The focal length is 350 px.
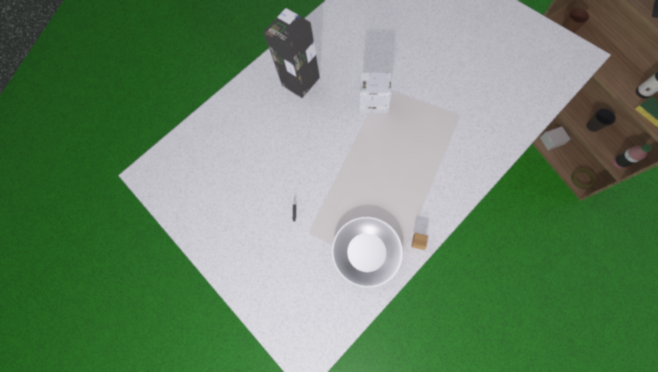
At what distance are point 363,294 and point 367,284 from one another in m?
0.029

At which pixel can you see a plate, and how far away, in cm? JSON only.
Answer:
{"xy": [367, 252], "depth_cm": 77.0}

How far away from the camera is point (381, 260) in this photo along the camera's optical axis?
0.762m

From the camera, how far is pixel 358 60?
94.1cm

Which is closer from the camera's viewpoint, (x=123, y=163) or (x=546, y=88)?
(x=546, y=88)

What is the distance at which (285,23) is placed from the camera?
0.750m

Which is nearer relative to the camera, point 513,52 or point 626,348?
point 513,52

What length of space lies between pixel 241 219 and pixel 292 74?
0.367m

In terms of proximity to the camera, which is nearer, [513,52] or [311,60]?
[311,60]

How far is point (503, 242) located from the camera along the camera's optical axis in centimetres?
165.8

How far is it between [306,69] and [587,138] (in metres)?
1.350

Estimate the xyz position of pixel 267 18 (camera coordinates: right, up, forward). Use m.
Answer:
(-0.393, 1.066, 2.216)

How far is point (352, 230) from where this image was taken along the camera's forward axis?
78.0 cm

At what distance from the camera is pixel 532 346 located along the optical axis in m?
1.508

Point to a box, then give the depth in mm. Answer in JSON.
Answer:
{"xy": [293, 52], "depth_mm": 760}

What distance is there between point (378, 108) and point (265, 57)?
0.358 meters

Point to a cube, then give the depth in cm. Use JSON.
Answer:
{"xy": [420, 241], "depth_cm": 74.5}

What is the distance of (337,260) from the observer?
2.476 ft

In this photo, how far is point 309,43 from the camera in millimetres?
792

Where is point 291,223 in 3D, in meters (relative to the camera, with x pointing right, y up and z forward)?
(-0.088, -0.088, 0.809)
